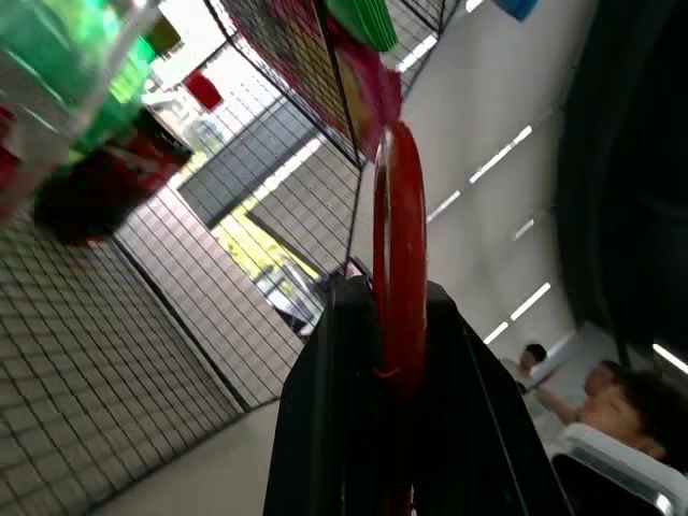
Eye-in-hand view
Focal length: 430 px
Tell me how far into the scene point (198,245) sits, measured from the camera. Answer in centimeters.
62.0cm.
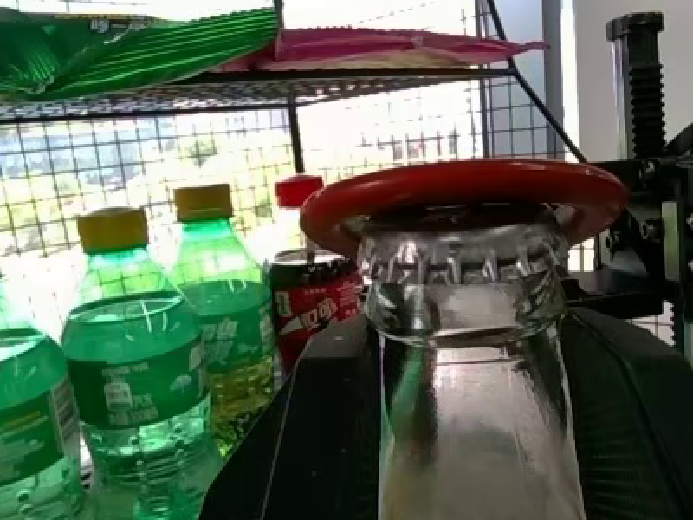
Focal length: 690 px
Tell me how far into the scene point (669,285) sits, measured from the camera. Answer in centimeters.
16.0cm.
